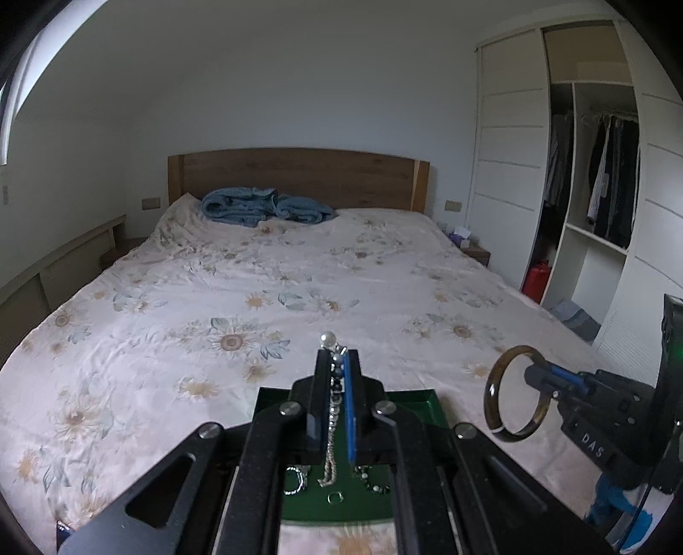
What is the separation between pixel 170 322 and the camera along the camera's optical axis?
56.6cm

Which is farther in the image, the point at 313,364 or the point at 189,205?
the point at 189,205

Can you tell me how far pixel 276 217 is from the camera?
1.389 metres

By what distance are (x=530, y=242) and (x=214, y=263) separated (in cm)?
181.6

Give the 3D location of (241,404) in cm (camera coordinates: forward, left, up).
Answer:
(38.8, 16.1, -19.7)

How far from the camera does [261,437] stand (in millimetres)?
62

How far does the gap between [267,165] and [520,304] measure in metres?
1.604

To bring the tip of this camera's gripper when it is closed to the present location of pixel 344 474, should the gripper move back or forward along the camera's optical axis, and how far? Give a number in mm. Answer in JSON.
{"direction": "forward", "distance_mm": 164}

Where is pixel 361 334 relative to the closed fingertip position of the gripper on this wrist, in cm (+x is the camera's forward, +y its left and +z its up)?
(47.1, -5.5, -7.6)

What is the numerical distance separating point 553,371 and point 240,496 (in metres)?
0.219

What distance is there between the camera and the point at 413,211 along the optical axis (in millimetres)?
1834

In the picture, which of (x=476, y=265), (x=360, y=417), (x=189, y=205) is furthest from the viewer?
(x=189, y=205)

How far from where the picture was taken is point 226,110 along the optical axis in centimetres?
135.6

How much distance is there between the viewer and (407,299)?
2.548ft

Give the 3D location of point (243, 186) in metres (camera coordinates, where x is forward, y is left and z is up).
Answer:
(1.554, 0.618, 0.662)

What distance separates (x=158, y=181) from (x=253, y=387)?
178.0 cm

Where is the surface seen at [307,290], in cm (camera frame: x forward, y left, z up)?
(78.5, 9.1, -1.1)

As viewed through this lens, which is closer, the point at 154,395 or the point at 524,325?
the point at 154,395

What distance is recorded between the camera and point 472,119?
164.6 centimetres

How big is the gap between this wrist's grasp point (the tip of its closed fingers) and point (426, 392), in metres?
0.358

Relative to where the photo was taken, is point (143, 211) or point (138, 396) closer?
point (138, 396)

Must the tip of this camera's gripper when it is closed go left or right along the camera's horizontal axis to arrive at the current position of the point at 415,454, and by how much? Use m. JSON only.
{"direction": "right", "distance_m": 0.020}

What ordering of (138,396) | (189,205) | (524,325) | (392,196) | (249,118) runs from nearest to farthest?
(138,396), (524,325), (189,205), (249,118), (392,196)

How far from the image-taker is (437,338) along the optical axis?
1.967ft

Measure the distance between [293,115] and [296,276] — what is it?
1278 mm

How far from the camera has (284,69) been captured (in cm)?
131.5

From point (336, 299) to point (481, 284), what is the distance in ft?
1.997
